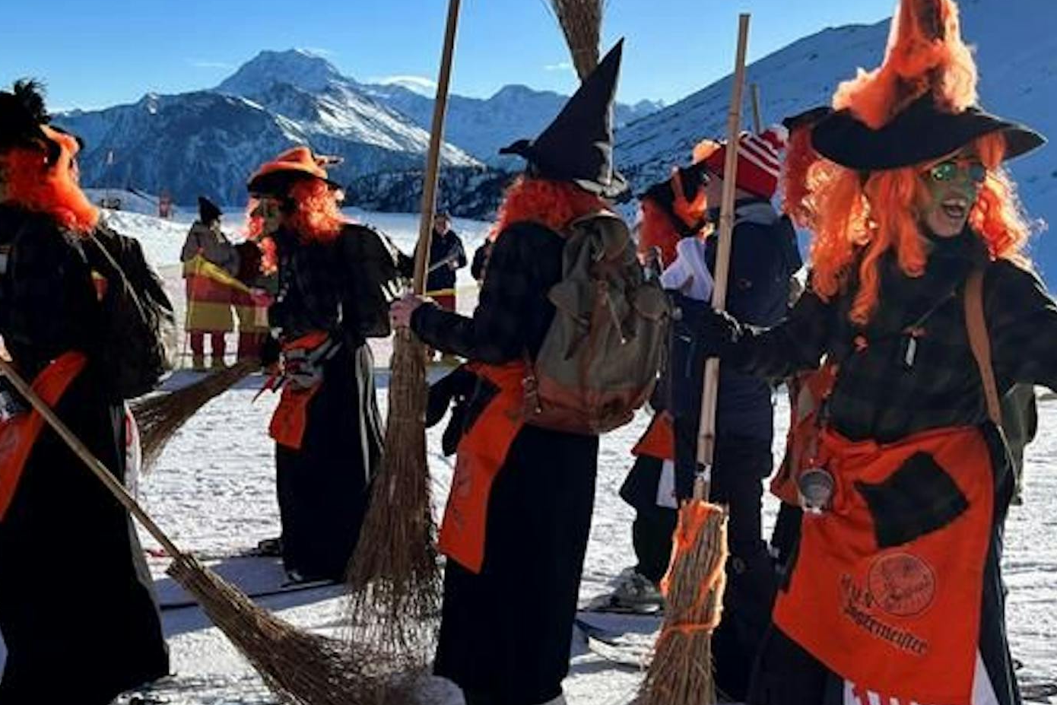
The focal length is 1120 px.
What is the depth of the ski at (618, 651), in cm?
410.9
